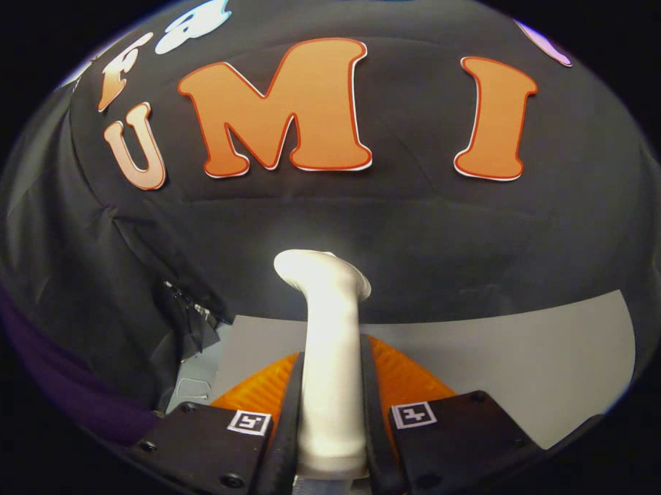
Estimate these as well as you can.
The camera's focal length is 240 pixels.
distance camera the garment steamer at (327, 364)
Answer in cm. approximately 10.0 cm
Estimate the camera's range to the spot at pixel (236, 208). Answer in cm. approximately 52.4 cm
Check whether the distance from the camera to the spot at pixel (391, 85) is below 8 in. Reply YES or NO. NO
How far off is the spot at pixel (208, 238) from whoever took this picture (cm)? approximately 62.5 cm
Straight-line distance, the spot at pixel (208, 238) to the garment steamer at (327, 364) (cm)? approximately 63.9 cm
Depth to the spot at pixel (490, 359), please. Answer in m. approximately 0.160 m
